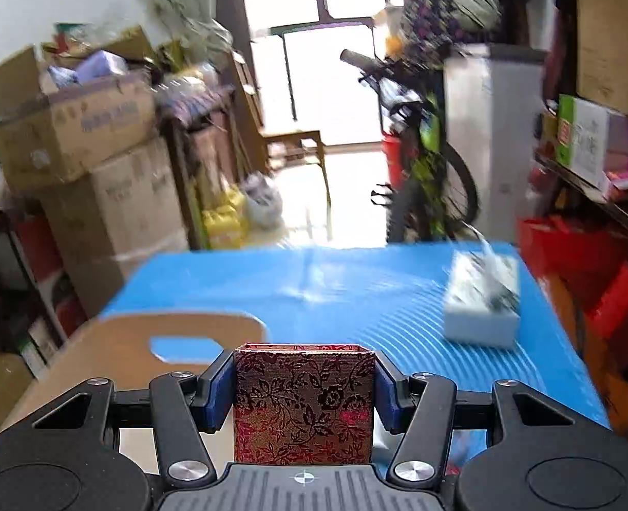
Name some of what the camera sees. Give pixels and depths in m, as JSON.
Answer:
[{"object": "mat", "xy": [357, 290], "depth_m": 0.552}, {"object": "white tissue box", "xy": [480, 311], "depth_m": 0.397}, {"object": "bicycle", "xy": [419, 157], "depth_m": 1.018}]

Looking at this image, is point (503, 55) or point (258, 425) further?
point (503, 55)

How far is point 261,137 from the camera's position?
2001mm

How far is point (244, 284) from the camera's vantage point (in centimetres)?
60.2

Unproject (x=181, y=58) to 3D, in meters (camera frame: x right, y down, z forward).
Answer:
(-0.655, -0.988, 1.653)

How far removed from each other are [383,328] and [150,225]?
2.990ft

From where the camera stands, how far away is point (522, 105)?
1.193m

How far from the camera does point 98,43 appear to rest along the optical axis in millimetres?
1348

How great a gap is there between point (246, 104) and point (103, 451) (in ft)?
6.712

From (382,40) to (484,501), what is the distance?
299.7 centimetres

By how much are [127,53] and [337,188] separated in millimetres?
1530

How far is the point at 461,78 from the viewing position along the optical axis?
1.518 metres

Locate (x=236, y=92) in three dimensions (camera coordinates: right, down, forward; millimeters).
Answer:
(-400, -857, 1852)

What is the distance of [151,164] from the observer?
1128mm

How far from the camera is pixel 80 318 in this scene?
1133mm

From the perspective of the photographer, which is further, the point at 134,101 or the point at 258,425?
the point at 134,101

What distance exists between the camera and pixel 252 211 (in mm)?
1843

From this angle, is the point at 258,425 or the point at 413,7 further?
the point at 413,7
